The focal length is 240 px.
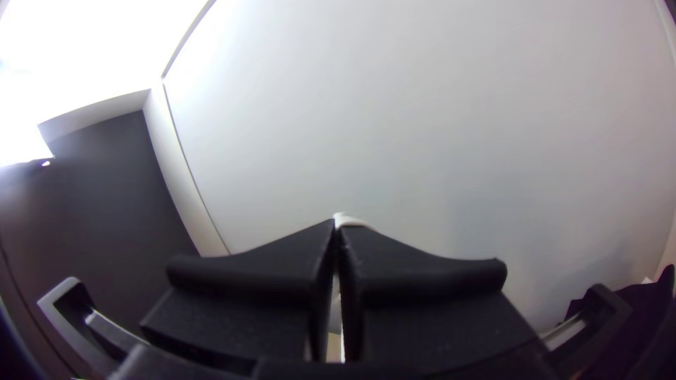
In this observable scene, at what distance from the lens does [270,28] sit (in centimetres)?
57.0

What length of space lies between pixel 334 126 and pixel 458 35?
1.126 feet

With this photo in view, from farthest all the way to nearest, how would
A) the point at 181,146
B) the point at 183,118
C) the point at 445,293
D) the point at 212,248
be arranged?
1. the point at 212,248
2. the point at 181,146
3. the point at 183,118
4. the point at 445,293

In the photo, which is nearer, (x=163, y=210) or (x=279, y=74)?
(x=279, y=74)

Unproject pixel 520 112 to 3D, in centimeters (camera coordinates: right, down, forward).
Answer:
(34.0, -9.1, 35.4)

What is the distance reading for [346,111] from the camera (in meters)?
0.538

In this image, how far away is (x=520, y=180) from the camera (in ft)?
1.268

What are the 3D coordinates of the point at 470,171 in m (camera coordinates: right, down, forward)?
(0.267, 0.020, 0.438)

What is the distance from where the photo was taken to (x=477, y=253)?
1.563ft

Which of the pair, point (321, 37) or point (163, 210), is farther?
point (163, 210)

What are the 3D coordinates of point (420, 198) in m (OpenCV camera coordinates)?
(0.181, 0.083, 0.514)

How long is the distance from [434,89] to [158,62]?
135.2 centimetres

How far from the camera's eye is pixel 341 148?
1.892 feet

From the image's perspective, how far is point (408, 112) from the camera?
18.48 inches

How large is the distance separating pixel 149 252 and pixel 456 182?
68.69 inches

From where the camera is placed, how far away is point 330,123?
56.9 cm

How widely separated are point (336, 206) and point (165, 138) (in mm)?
1178

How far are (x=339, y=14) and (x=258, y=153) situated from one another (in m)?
0.479

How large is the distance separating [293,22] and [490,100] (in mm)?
484

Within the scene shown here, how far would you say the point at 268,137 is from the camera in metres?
0.692

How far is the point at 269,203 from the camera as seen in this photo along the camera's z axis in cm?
78.4

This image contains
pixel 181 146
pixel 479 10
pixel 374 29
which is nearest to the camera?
pixel 479 10

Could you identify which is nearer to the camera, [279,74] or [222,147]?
[279,74]
